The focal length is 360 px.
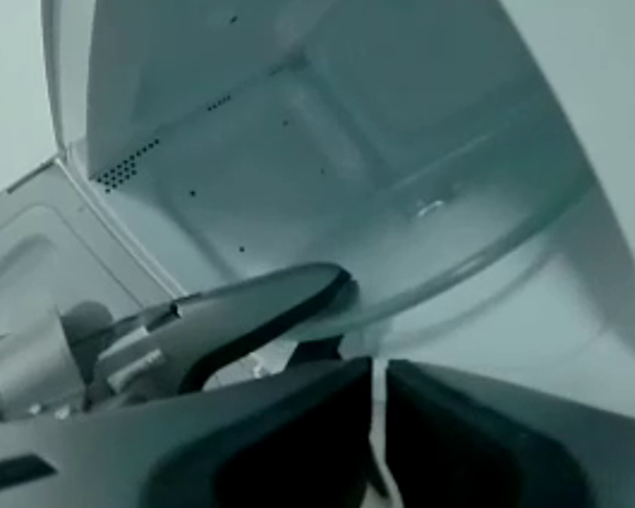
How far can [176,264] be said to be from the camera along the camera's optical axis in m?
0.274

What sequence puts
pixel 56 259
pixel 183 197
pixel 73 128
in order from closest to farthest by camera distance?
pixel 73 128 < pixel 56 259 < pixel 183 197

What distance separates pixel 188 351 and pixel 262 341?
0.083 ft

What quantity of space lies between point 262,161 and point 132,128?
0.138m

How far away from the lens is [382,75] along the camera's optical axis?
330mm

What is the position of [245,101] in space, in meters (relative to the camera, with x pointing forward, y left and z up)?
(0.325, 0.072, 0.142)

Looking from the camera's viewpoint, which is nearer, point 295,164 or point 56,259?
point 56,259

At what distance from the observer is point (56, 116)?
0.631 ft

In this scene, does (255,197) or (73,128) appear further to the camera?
(255,197)

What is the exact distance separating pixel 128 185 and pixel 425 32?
0.275m

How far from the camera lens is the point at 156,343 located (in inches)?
4.96

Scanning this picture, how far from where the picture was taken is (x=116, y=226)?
25.8 cm

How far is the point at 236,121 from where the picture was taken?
320 millimetres

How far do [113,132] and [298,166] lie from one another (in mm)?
195

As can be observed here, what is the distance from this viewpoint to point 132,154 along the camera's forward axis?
0.260 m

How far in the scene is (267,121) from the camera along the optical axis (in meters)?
0.344

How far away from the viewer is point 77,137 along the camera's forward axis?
191 mm

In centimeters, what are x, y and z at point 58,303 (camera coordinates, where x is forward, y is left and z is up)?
(24.0, 18.3, -4.0)

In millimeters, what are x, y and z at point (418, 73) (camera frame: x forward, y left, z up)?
(303, -93, 171)

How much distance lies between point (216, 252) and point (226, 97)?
14.0cm

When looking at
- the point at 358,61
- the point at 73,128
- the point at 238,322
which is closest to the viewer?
the point at 238,322

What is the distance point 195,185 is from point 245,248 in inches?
2.65
